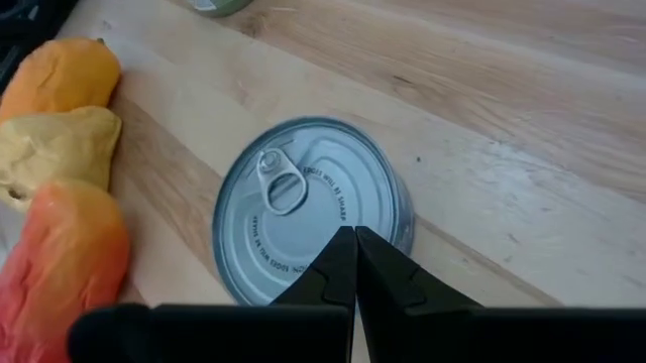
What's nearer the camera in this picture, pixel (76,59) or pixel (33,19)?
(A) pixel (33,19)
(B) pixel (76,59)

B

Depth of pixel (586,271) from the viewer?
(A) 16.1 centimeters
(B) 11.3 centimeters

B

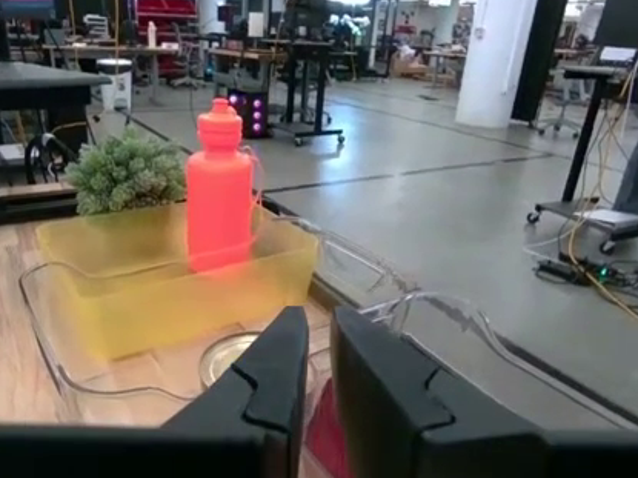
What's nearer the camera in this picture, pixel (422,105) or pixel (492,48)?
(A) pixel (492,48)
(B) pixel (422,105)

A

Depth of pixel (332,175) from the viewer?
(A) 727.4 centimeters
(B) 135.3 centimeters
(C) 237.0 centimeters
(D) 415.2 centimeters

D

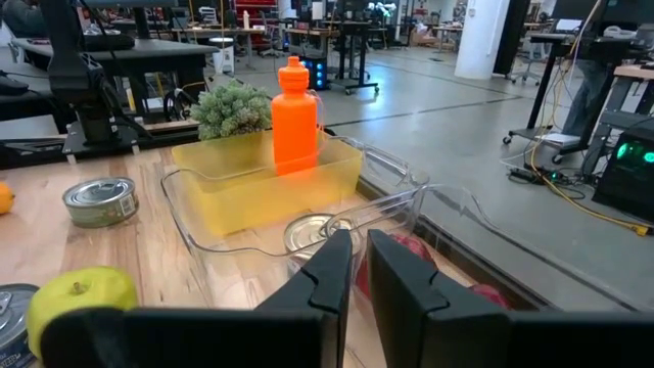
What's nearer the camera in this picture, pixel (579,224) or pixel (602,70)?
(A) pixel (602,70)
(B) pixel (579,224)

B

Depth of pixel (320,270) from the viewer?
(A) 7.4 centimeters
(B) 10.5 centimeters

A

